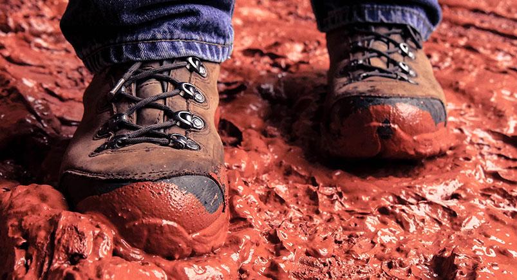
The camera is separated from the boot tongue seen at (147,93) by 57.1 cm.
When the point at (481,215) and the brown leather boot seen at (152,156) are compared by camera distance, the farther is the point at (481,215).
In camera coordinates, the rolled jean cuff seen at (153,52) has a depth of 58.5 cm.
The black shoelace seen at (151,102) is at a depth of 56.0 cm.
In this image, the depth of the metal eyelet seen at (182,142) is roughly 54.1 cm.
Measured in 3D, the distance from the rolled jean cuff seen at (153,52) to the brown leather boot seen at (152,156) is 10.0 cm.
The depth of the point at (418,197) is 63.1 cm.
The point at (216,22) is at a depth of 61.2 cm.
